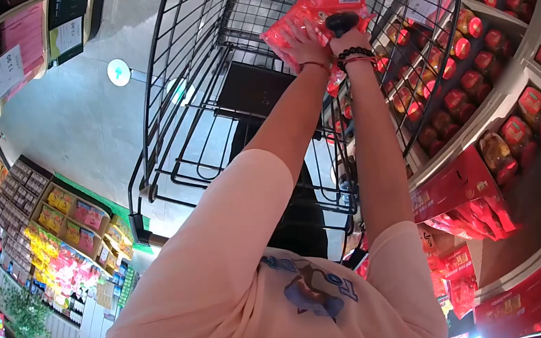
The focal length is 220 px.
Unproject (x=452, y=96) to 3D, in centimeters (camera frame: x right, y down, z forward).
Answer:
(50.9, -19.9, 42.0)

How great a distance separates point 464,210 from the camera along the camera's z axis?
291 mm

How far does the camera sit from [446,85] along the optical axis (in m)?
0.423

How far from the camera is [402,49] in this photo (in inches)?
25.69

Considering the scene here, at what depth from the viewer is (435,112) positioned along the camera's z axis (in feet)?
1.545

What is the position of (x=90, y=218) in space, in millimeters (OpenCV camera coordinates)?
(-2262, 632, 1963)

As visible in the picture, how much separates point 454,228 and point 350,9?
537mm

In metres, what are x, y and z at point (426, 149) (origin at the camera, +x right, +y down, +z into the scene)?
(0.449, -0.053, 0.502)

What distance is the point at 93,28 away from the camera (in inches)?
27.25

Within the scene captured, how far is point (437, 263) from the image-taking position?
0.405m

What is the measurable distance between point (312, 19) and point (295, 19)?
0.040 m

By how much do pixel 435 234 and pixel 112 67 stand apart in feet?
5.606

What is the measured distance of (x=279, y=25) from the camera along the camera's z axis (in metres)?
0.432

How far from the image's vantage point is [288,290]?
6.64 inches

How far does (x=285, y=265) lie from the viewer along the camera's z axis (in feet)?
0.673
